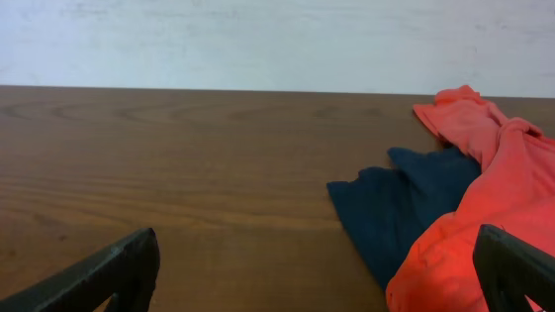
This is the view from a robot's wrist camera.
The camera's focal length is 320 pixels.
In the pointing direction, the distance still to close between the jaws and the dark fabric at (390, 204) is 19.8 centimeters.
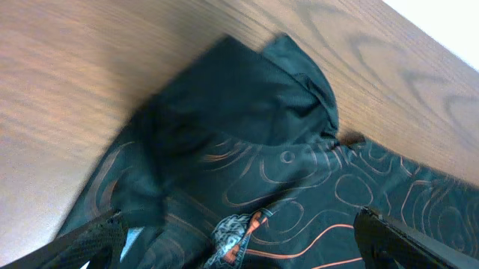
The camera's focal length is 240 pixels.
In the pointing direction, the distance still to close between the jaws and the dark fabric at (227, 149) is 14.8 centimeters.
